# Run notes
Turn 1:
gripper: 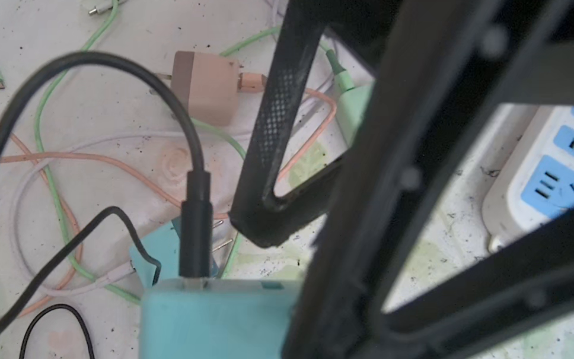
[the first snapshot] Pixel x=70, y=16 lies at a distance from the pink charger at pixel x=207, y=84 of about 14.8 centimeters.
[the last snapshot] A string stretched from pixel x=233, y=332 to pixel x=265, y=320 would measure 0.7 centimeters.
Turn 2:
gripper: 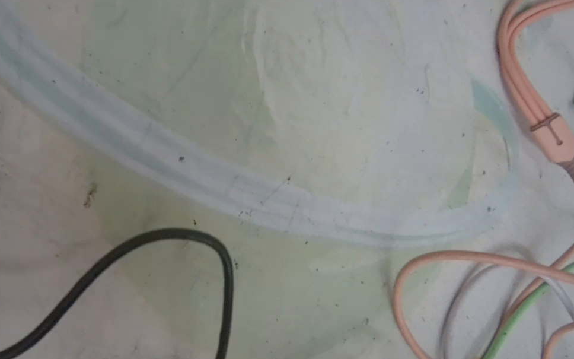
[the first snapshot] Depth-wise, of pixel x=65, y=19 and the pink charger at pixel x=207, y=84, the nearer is the pink charger at pixel x=207, y=84.
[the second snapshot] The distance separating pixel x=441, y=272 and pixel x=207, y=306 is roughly 13.0 centimeters.
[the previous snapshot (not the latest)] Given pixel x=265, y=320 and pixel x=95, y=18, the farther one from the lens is pixel x=95, y=18.
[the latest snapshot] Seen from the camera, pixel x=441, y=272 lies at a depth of 21.6 centimeters.
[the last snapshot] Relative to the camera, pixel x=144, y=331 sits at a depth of 13.3 centimeters.
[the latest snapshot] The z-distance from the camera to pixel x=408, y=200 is 20.4 centimeters.
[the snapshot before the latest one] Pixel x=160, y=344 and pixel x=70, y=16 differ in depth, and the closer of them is pixel x=160, y=344.
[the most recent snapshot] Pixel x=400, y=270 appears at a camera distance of 18.7 centimeters.
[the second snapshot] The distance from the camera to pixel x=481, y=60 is 23.5 centimeters.
